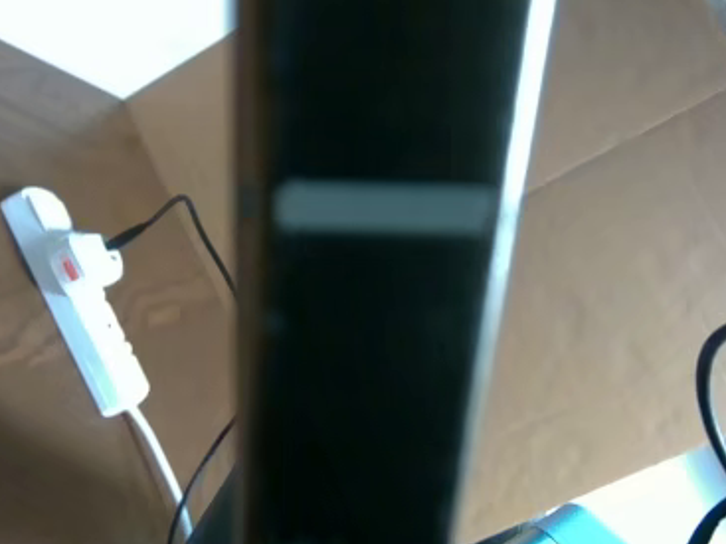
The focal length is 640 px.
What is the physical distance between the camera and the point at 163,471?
0.57m

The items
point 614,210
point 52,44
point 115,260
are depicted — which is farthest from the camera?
point 614,210

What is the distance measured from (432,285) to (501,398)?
2.984ft

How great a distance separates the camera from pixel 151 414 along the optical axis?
1.991 feet

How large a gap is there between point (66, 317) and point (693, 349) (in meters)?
0.77

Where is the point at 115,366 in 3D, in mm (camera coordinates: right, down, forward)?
(-210, 81, 531)

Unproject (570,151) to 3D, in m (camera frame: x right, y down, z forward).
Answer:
(0.277, -0.163, 0.888)

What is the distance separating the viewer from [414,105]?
0.04m

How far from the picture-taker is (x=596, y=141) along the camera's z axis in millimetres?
882

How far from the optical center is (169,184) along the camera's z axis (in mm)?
946

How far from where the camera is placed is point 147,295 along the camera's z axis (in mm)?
723

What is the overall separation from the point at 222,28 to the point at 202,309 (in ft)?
1.32

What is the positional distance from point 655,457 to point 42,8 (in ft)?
3.05

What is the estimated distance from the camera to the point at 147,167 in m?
0.92

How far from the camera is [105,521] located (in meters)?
0.47

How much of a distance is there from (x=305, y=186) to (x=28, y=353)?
496mm

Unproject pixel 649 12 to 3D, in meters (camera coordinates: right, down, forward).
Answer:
(0.371, -0.338, 0.858)

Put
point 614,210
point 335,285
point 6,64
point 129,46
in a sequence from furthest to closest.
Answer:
1. point 614,210
2. point 129,46
3. point 6,64
4. point 335,285

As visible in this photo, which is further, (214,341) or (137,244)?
(214,341)

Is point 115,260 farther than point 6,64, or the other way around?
point 6,64

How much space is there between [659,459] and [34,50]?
3.087 feet

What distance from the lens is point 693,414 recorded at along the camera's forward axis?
88.0 centimetres

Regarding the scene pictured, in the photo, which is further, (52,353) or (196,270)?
(196,270)
